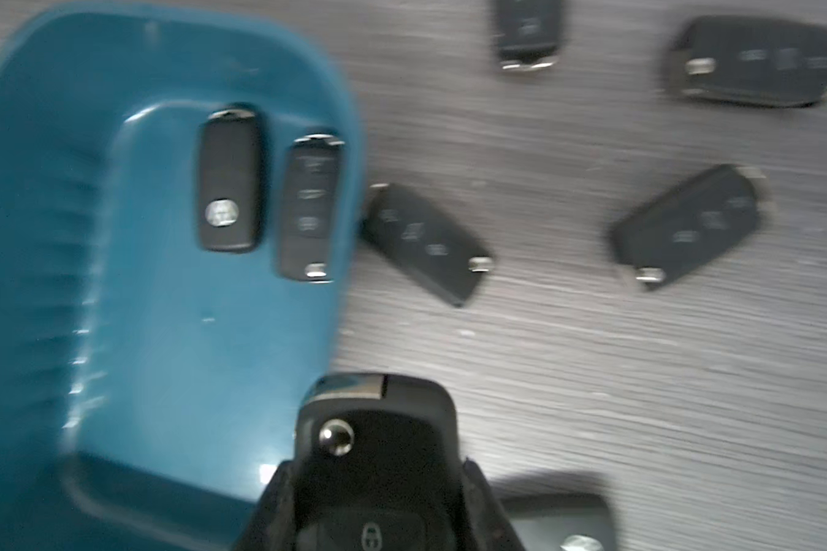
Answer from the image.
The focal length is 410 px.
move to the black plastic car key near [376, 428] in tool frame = Left by 3 millimetres; up by 25 millimetres; back by 8 millimetres
